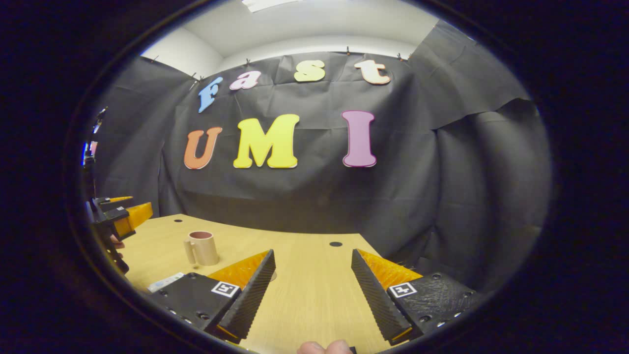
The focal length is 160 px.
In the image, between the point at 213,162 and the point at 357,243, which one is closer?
the point at 357,243

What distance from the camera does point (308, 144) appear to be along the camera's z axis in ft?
2.36

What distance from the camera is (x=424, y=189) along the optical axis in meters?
0.62

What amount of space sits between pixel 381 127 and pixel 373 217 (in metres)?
0.48

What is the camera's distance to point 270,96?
784 millimetres

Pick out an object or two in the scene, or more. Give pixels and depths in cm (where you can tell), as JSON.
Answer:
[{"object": "tube", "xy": [164, 282]}, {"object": "cup", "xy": [201, 248], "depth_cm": 30.9}]

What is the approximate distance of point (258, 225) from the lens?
0.75 m

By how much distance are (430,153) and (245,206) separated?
98.2 cm

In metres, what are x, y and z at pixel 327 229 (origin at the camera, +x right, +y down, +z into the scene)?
(0.052, 0.255, 0.724)

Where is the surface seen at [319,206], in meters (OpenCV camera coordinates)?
(0.016, 0.127, 0.717)

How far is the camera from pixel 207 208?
771 millimetres

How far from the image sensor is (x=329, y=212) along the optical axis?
715 millimetres

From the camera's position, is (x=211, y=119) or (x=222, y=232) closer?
(x=222, y=232)

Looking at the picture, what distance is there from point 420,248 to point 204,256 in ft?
3.08

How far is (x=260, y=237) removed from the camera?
638mm

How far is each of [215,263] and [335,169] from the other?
0.63 m

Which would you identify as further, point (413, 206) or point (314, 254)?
point (413, 206)

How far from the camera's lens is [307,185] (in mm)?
711
